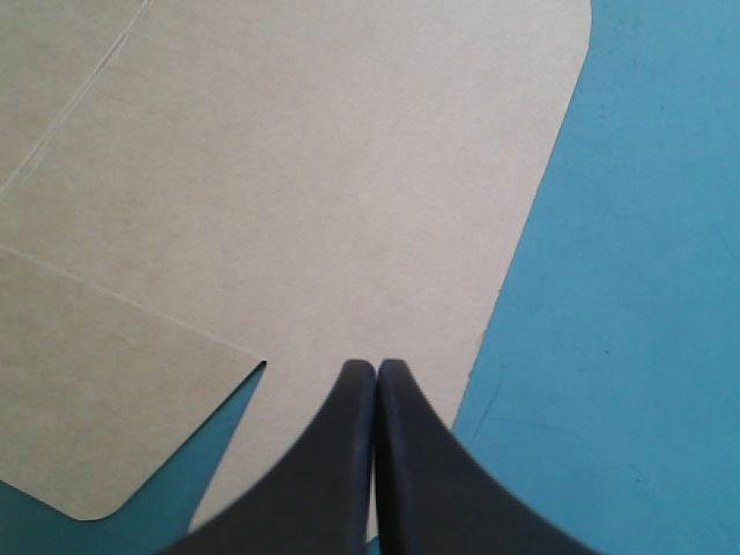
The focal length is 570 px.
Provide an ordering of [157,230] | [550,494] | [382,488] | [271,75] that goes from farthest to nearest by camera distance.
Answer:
[271,75] → [157,230] → [550,494] → [382,488]

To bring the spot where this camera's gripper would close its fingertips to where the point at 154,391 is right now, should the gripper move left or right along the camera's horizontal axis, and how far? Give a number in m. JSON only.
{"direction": "left", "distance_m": 0.108}

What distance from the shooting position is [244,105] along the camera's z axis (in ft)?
1.19

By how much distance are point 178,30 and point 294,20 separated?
7.7 cm

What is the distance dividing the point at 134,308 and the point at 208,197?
0.07 meters

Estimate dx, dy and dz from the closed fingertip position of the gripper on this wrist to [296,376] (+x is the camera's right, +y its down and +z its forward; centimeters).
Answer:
(-3.8, 3.2, 17.0)

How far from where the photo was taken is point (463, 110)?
0.37 meters

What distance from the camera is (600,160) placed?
1.181ft

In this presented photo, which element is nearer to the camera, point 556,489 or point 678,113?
point 556,489

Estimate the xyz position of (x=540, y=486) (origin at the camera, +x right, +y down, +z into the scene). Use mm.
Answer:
(83, 114, 278)

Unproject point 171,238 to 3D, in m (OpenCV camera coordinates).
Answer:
(-0.110, -0.007, 0.320)

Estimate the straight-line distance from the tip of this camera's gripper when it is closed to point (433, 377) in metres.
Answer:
0.18

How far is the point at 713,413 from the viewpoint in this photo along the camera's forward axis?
0.30 metres

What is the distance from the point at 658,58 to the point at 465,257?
21.3 cm

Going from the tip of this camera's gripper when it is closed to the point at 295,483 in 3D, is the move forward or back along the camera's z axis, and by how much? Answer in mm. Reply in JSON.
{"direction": "back", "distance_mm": 48}

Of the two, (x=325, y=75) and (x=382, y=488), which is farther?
(x=325, y=75)

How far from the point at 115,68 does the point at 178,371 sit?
0.668 ft

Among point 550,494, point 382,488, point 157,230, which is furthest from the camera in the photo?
point 157,230

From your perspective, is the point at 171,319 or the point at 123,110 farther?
the point at 123,110

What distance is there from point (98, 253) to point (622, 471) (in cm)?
29.3

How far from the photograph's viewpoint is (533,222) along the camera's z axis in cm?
33.9

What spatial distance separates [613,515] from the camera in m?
0.27

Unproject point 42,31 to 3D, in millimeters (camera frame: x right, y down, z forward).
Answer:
(-212, -143, 375)

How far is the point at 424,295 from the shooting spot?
12.39 inches

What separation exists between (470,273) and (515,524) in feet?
0.85

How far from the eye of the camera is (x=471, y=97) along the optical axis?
14.79 inches

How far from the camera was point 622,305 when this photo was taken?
0.32 metres
